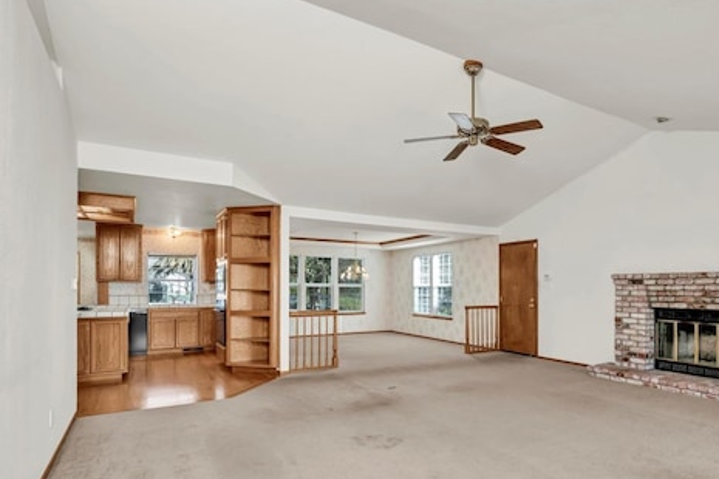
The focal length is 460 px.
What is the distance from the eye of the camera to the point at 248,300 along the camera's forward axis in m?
7.02

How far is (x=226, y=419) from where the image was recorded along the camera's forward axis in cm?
432

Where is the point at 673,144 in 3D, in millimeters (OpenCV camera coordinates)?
(4154, -1250, 5788)

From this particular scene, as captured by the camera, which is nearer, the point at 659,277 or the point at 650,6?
the point at 650,6

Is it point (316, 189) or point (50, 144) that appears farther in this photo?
point (316, 189)

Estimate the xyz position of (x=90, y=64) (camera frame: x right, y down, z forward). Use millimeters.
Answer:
(-2022, -1317, 3745)

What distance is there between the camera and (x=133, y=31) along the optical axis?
347cm

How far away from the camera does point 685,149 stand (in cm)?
564

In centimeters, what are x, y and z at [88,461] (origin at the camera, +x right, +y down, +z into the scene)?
(-193, 161, 334)

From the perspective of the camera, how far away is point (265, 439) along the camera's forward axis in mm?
3735

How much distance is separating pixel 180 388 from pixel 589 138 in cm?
610

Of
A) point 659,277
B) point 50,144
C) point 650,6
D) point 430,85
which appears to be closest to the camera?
point 650,6

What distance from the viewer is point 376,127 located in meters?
5.12

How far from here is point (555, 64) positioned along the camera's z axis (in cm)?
351

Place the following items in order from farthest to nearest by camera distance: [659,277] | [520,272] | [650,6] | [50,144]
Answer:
[520,272] → [659,277] → [50,144] → [650,6]

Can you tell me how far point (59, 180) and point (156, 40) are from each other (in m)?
1.30

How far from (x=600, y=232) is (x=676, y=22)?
4542 mm

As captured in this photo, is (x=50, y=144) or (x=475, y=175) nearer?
(x=50, y=144)

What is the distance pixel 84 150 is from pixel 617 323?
687 cm

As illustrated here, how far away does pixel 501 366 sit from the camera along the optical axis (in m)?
6.77

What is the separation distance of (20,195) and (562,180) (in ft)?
22.1

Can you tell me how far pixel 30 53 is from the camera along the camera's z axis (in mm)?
2810

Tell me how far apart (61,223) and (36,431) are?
163 cm
